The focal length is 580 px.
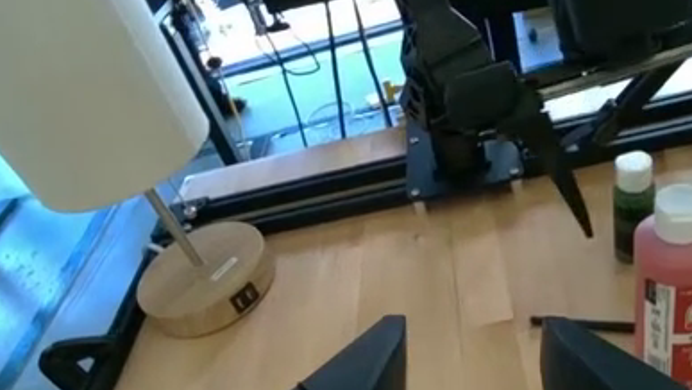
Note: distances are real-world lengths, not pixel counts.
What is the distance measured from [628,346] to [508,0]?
659 millimetres

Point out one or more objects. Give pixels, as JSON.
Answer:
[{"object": "dark green bottle", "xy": [632, 208]}]

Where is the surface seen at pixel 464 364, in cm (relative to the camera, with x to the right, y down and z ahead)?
(9.6, 13.7, 45.3)

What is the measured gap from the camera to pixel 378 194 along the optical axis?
0.655m

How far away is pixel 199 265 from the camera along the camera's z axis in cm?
61.5

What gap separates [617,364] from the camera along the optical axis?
77 mm

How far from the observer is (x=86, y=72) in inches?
17.71

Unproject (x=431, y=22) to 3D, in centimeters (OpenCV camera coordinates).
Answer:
(7.9, -15.6, 53.2)

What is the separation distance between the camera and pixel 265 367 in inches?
20.58

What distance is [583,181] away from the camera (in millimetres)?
582

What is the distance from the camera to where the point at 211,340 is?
575 mm

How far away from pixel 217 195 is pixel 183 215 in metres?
0.048

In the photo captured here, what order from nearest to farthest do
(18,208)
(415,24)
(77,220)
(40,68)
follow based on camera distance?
(40,68) < (415,24) < (77,220) < (18,208)

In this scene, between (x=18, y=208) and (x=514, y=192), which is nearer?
(x=514, y=192)

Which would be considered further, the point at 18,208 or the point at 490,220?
the point at 18,208

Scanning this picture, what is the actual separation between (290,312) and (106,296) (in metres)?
1.855

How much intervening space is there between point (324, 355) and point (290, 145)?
2.043 m

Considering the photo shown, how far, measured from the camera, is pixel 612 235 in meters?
0.509
